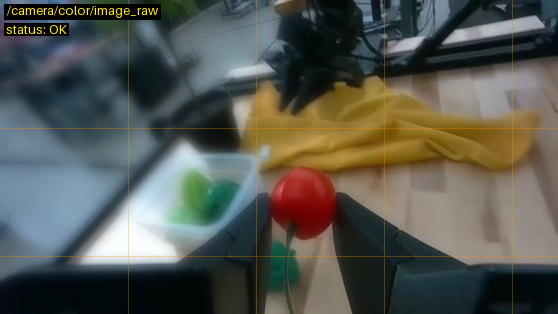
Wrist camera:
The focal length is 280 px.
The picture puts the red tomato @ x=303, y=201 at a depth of 9 cm.
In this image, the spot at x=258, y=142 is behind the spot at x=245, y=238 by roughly 44 cm.
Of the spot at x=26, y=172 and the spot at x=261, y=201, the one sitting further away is the spot at x=26, y=172.
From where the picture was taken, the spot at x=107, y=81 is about 324 cm away.
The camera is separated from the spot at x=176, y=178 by 43 cm.
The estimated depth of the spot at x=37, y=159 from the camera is 346 cm.
